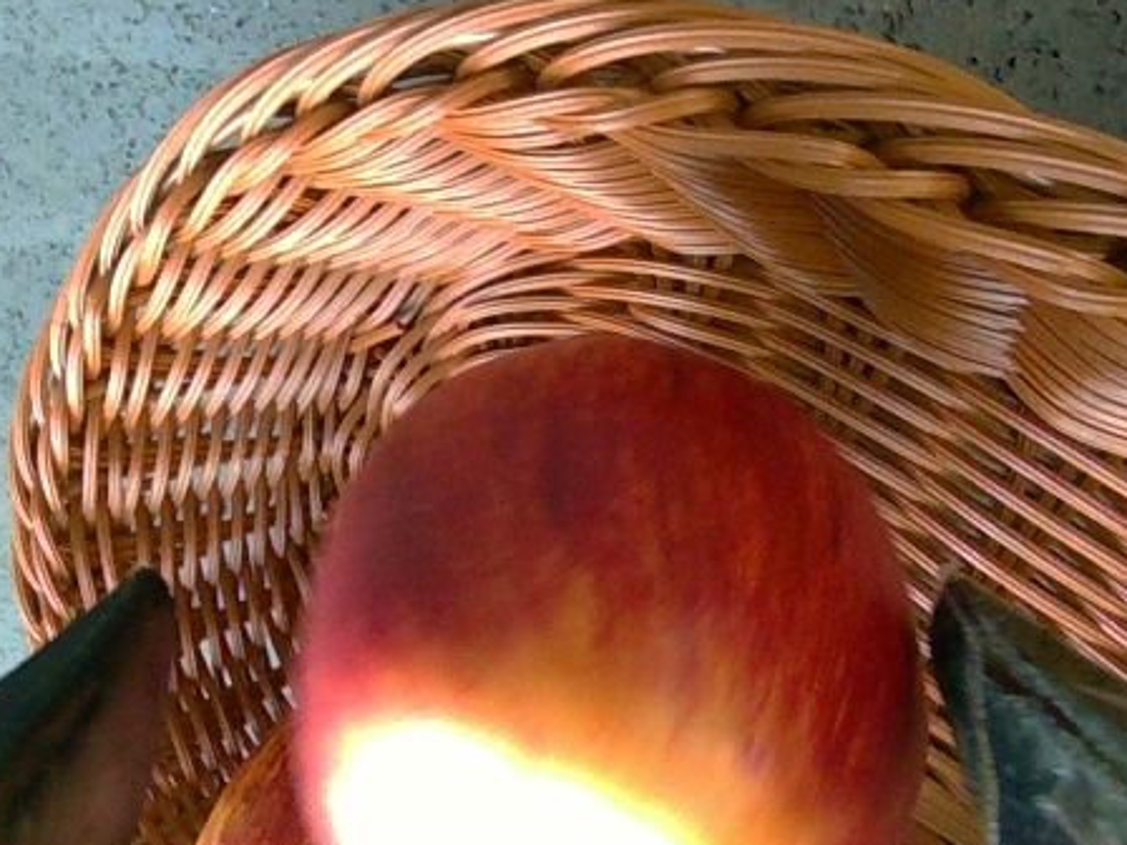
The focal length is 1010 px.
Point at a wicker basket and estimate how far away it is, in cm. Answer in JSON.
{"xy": [489, 227], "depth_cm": 18.2}
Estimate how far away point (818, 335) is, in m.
0.163
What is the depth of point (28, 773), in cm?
7.3
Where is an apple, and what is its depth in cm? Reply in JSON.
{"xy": [612, 730], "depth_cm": 8.5}
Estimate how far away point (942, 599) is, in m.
0.100
